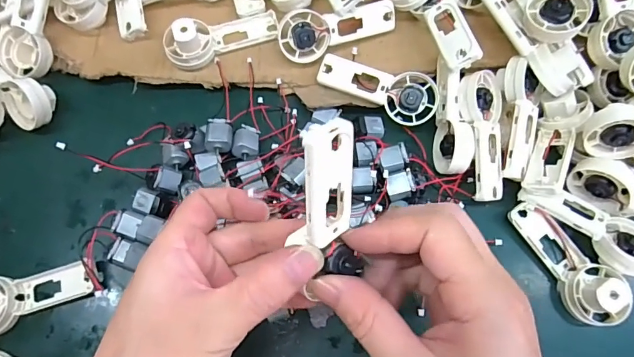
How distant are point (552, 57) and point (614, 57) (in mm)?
51

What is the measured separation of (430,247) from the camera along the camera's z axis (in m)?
0.180

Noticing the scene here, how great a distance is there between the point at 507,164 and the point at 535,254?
0.222 feet

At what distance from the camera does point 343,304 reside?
0.191 meters

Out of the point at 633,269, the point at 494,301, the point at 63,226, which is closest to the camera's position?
the point at 494,301

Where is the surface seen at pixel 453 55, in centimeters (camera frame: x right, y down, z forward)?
(9.5, -8.6, 29.5)

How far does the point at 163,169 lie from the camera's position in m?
0.307

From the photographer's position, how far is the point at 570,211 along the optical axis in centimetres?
29.7

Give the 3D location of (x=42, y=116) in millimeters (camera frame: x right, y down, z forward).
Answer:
(-213, -48, 321)

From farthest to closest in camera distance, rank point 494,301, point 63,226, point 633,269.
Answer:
point 63,226, point 633,269, point 494,301

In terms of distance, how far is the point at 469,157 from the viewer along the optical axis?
30.6cm

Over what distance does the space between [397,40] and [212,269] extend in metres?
0.234

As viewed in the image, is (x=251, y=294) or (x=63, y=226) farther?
(x=63, y=226)

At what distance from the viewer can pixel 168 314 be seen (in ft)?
0.615

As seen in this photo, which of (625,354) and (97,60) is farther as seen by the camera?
(97,60)

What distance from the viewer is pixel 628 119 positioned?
27.8cm

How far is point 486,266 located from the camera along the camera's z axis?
0.182 meters

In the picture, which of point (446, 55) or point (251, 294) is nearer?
point (251, 294)

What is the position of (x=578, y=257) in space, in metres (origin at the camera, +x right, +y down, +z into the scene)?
(0.183, 0.055, 0.302)

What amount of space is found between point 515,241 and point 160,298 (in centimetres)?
24.7

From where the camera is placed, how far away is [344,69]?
32.6 cm

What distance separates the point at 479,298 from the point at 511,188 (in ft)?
0.554

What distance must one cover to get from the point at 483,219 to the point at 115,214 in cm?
26.8
